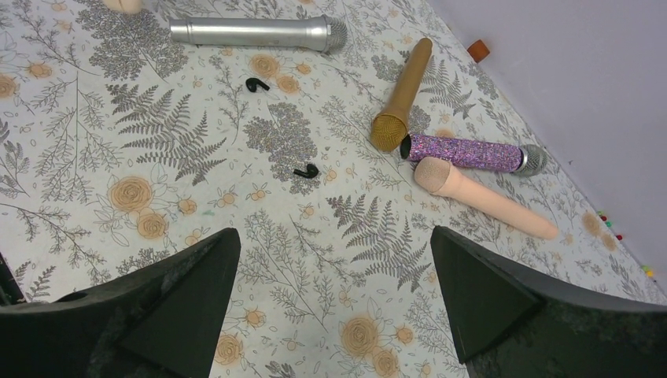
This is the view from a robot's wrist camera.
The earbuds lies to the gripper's left.
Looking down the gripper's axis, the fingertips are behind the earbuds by 20.9 centimetres.
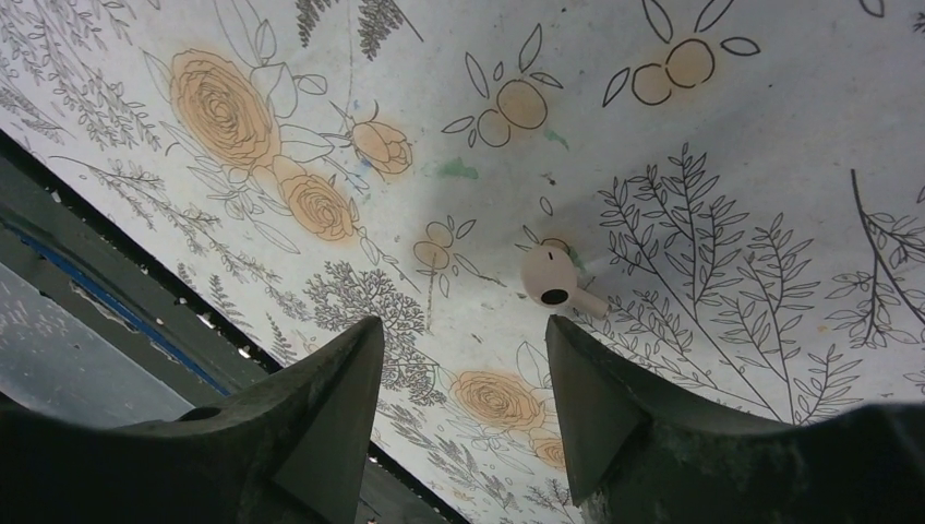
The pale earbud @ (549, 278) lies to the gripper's right.
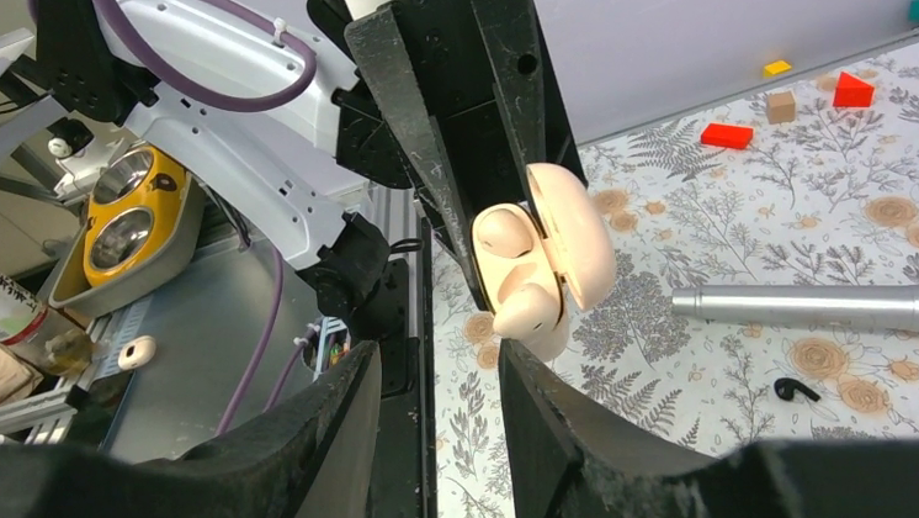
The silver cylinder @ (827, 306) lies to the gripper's right.
